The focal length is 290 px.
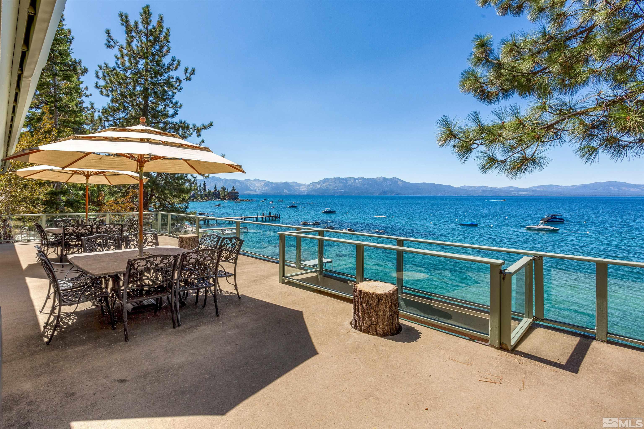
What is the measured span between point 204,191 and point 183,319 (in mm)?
72835

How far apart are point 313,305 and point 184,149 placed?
2.65 m

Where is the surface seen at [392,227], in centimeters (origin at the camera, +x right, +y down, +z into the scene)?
(1042, 187, 4272)

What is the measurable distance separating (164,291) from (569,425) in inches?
151

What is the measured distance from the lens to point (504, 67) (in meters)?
4.35

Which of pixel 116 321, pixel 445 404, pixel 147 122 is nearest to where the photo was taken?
pixel 445 404

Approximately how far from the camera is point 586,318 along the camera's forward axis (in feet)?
10.6

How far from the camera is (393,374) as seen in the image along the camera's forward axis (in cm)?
243

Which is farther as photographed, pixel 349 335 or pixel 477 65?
pixel 477 65

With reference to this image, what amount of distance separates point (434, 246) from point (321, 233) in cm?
206

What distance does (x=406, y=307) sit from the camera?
3.76 m

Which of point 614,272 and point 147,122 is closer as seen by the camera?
point 614,272

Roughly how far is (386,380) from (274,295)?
2.49 m

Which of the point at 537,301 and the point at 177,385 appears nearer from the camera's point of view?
the point at 177,385

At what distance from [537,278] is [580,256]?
514mm

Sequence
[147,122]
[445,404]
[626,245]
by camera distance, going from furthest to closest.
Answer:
[626,245], [147,122], [445,404]

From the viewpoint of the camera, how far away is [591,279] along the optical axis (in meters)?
3.18

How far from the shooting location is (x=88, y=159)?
15.6 ft

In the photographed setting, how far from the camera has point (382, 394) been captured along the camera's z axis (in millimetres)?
2166

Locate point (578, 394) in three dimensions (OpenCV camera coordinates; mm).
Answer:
(1937, 1361, 2186)

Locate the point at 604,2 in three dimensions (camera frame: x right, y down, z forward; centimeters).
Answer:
(344, -258, 353)

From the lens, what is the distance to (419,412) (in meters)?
1.98

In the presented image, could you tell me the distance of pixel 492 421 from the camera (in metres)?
1.89
